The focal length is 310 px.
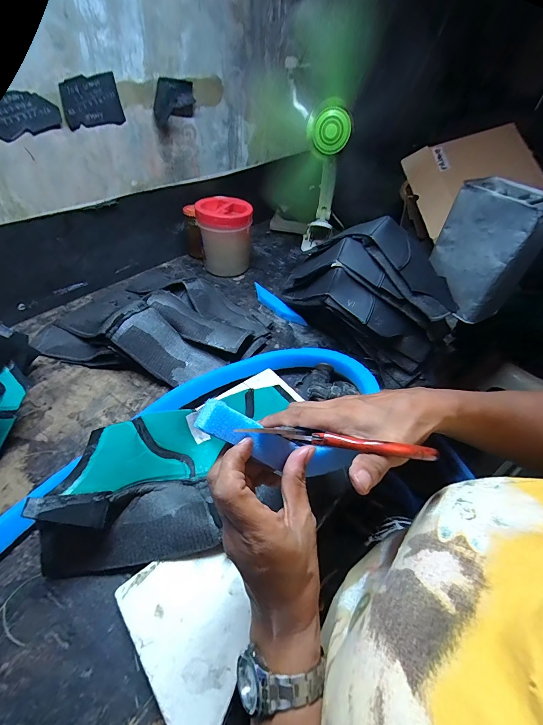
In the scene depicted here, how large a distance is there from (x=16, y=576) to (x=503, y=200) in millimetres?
843

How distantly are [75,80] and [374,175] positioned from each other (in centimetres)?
60.8

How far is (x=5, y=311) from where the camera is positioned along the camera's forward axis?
603mm

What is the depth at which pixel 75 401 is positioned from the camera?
0.458m

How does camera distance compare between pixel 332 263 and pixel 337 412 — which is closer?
pixel 337 412

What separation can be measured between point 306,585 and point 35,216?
0.695 meters

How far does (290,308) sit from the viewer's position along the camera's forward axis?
621mm

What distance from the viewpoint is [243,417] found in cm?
22.2

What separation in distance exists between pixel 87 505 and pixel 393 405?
29.6 centimetres

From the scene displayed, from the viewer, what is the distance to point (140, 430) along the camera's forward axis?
1.115ft

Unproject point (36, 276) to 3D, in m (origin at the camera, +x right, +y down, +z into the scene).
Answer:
(-0.462, -0.169, 0.606)

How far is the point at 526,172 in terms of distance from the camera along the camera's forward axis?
26.22 inches

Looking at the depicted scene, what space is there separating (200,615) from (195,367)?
31.3 centimetres

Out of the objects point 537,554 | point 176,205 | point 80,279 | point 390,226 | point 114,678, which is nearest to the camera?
point 537,554

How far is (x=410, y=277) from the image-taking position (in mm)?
458

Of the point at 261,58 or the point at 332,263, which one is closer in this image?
the point at 332,263

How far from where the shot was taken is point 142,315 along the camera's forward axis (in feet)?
1.603

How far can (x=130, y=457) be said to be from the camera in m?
0.328

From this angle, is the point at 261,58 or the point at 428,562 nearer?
the point at 428,562

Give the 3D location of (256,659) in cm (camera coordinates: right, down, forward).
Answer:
(-1.0, 19.6, 20.3)

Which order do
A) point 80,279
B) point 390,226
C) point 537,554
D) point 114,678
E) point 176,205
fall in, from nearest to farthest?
point 537,554, point 114,678, point 390,226, point 80,279, point 176,205

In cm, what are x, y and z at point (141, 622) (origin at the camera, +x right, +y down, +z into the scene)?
(-11.5, 22.9, 27.2)

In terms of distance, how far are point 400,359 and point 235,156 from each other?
67.1cm
